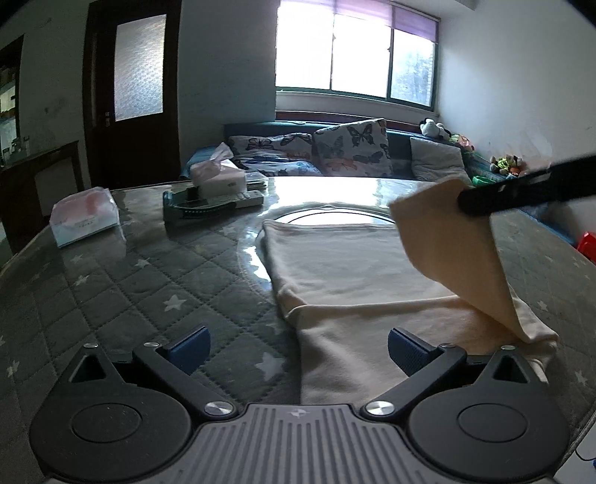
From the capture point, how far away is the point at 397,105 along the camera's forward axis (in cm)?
265.7

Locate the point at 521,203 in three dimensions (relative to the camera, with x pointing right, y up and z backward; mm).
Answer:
(110, 30, -103)

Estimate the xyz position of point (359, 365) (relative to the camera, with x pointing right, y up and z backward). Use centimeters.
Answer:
(4.4, -7.5, -19.1)

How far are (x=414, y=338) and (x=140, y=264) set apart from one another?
32.0 cm

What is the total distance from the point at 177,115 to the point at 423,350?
7.541 ft

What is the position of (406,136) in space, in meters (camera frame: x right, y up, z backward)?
(0.939, 1.109, -2.143)

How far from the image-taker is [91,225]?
1.170ft

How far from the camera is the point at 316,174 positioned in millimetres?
1806

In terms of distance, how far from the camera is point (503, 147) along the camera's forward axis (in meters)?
1.967

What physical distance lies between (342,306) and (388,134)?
2328mm

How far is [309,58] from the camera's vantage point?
234.9 cm

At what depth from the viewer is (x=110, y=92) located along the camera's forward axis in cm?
168.3

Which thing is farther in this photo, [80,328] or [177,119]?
[177,119]

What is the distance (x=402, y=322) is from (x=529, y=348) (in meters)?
0.142

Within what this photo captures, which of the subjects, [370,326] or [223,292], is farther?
[223,292]

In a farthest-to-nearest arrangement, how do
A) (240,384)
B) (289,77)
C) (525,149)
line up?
(289,77), (525,149), (240,384)

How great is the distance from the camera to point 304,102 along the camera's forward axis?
2.451 m

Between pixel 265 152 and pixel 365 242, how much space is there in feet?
5.498

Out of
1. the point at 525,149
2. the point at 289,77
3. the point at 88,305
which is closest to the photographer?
the point at 88,305

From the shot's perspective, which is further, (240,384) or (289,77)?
(289,77)

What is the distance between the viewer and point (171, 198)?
39.9 cm

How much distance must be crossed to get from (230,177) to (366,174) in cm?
173.1

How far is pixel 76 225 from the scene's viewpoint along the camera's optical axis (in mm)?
336
